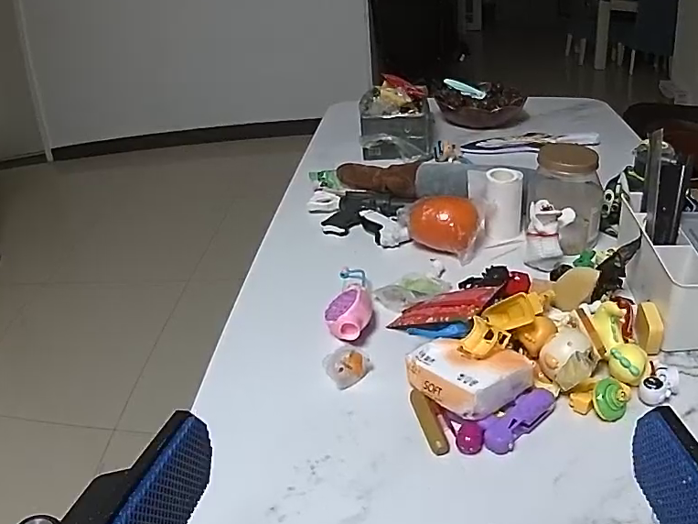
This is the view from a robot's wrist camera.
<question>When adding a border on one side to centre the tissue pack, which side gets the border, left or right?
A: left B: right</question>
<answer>B</answer>
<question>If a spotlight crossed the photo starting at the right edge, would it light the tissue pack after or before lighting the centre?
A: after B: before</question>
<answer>B</answer>
